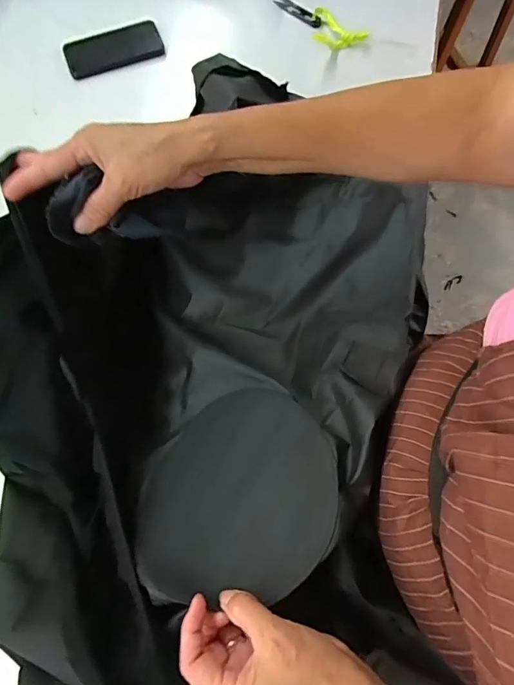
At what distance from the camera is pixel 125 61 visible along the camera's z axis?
0.696 m

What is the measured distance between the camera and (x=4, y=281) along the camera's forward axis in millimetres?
426

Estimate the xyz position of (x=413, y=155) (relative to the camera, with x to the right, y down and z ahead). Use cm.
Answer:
(11.9, -14.2, 31.3)

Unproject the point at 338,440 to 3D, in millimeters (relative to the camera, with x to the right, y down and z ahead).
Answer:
(73, 88, 370)

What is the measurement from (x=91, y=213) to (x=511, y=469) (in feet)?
1.052

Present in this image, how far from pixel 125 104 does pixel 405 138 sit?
612mm

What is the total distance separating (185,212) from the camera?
1.536ft

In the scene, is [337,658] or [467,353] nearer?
[337,658]

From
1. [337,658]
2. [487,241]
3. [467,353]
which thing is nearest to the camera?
[337,658]

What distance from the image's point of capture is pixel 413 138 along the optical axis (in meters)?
0.301

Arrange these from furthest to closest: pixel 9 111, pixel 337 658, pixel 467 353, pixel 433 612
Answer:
pixel 9 111 > pixel 467 353 > pixel 433 612 > pixel 337 658

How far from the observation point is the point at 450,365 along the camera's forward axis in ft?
1.165

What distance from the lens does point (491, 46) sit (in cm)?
123.0

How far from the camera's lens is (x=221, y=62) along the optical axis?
463 mm

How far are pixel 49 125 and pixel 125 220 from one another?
0.531 metres

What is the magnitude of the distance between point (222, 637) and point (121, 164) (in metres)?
0.360

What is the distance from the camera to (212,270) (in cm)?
47.1

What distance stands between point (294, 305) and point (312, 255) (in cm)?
5.9

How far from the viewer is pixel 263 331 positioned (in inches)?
18.03

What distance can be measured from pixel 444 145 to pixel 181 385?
1.083ft

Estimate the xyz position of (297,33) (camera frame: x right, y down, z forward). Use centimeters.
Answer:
(7.0, -54.0, 72.0)

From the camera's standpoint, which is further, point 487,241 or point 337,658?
point 487,241

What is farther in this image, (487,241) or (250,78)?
(487,241)
